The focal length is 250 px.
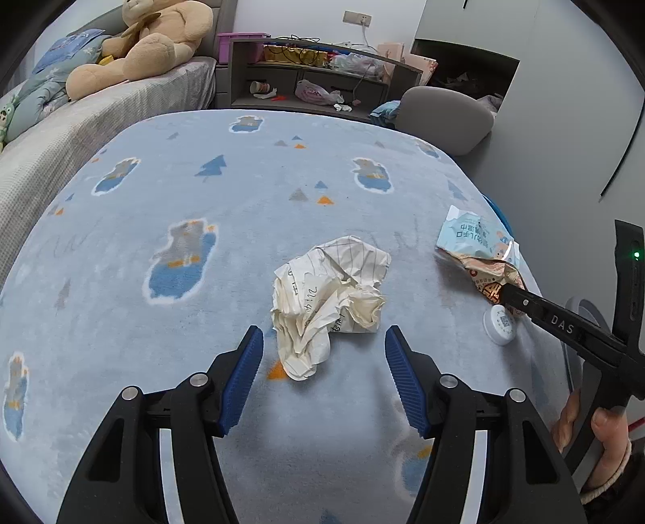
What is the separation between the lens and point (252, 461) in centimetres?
10.3

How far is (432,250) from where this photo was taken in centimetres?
23.3

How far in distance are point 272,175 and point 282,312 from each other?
187 mm

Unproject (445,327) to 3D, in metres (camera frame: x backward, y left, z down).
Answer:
(-0.180, -0.098, 0.042)

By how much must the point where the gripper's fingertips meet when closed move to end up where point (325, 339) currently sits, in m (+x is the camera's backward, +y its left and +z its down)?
(0.005, -0.001, -0.001)

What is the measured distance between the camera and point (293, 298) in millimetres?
133

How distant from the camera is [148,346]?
0.414 feet

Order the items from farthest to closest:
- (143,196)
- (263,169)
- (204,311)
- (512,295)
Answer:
1. (263,169)
2. (143,196)
3. (512,295)
4. (204,311)

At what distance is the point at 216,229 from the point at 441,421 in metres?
0.203

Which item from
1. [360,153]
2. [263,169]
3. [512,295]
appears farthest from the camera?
[360,153]

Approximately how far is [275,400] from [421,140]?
547 mm

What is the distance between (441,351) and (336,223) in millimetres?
144

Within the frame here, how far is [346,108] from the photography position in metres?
0.926

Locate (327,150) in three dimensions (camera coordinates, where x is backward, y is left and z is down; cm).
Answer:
(-32.1, -0.6, -17.7)

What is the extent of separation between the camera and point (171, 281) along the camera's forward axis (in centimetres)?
15.7

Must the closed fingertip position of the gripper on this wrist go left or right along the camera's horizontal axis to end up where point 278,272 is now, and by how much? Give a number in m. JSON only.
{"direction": "left", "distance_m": 0.026}

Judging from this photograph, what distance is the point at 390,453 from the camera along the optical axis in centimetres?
11.8

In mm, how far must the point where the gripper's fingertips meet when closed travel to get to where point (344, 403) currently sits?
44

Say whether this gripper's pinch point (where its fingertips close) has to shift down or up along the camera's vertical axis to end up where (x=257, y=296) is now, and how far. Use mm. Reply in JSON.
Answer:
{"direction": "up", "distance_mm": 20}

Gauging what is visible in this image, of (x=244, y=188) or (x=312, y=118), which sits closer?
(x=244, y=188)

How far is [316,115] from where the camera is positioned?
41.5cm

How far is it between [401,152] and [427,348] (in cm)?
34.1

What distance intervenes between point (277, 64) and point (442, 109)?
908 millimetres

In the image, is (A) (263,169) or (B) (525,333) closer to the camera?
(B) (525,333)

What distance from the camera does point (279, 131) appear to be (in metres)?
0.339

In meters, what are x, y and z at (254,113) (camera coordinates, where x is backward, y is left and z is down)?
(-0.380, 0.130, -0.302)

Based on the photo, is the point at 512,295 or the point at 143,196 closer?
the point at 512,295
